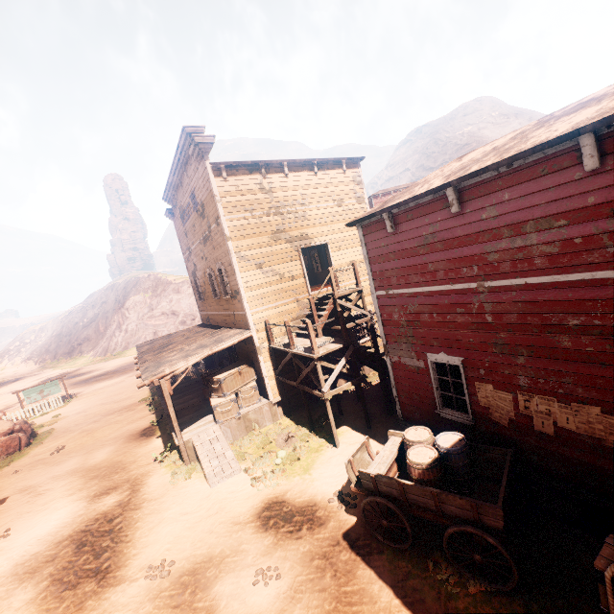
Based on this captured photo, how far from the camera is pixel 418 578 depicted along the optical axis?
5840mm

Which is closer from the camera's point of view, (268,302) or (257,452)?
(257,452)

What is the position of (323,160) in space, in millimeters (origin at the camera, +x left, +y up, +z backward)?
(-810, 7063, -14820)

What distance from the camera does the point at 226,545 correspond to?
7672mm

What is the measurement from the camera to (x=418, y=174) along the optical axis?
74750mm

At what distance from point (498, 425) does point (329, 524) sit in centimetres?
463

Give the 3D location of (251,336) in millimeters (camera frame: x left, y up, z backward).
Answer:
(2349, -1246, -13070)

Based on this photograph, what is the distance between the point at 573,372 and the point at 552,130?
4.03 meters

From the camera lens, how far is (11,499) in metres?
12.4

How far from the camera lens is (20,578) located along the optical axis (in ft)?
27.0

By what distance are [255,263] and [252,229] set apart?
1445 mm

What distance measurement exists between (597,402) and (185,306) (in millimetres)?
54904

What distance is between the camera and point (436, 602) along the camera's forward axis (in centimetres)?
538

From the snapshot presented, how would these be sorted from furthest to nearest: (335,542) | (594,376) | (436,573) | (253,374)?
(253,374) → (335,542) → (436,573) → (594,376)

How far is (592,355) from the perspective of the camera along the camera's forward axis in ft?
16.5

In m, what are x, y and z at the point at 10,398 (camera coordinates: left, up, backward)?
(33.76, -10.42, -34.91)

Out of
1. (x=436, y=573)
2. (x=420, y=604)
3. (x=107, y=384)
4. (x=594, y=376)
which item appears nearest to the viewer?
(x=594, y=376)

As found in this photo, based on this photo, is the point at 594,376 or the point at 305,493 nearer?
the point at 594,376

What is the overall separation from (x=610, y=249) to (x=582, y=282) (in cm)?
58

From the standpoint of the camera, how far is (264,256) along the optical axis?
13.4 m

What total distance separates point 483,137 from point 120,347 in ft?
275

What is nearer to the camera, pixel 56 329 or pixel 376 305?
pixel 376 305

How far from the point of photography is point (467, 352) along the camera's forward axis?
6.93 meters
